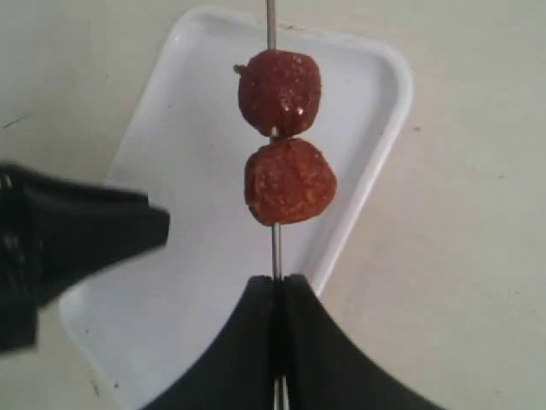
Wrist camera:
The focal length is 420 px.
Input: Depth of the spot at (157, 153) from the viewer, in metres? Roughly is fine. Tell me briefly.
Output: The spot at (157, 153) has a depth from the camera of 0.30 metres.
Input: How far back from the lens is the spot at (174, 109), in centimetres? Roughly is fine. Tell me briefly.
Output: The range from the camera to the spot at (174, 109) is 30 centimetres.
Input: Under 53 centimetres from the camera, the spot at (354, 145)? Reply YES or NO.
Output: YES.
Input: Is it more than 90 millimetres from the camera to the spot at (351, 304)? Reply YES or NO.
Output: YES.
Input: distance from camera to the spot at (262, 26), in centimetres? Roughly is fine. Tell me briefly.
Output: Measured from the camera, the spot at (262, 26) is 26 centimetres away.
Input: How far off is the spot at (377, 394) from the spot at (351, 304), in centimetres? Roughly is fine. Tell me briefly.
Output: The straight-line distance between the spot at (351, 304) and the spot at (377, 394) is 14 centimetres.
